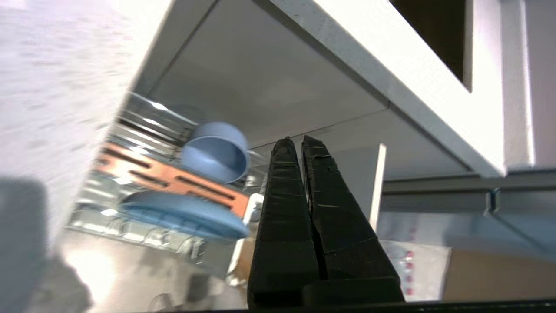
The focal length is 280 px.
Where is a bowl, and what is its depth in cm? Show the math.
Position in the image: (215, 150)
Edges: (191, 138), (249, 165)
Apparent span = sqrt((249 - 191)^2 + (165 - 138)^2) = 64 px
True span: about 10.1 cm
Distance from the camera = focal length * true span / apparent span = 280 * 10.1 / 64 = 44.2 cm
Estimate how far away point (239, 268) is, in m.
0.462
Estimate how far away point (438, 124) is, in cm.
43.6
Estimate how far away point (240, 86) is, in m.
0.493
